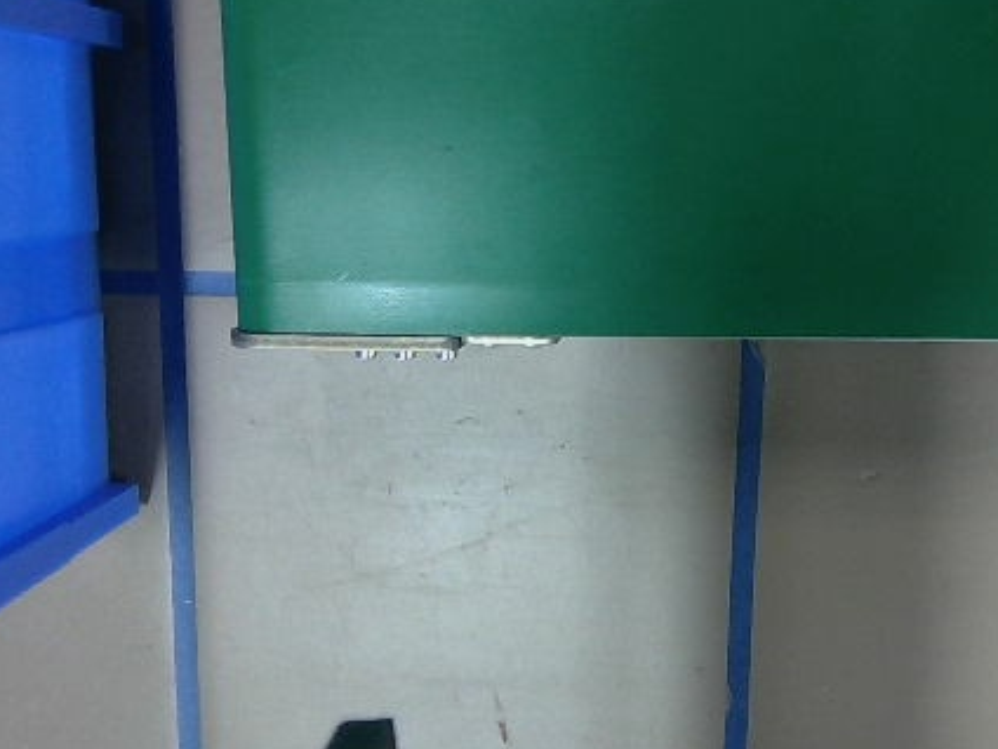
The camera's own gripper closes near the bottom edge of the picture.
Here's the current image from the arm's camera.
Is the blue bin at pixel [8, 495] left or right of the gripper, and by how much? Answer: 24.2 cm left
Going 50 cm along the direction the fingers point: short of the blue bin still? Return a boolean. Answer: false
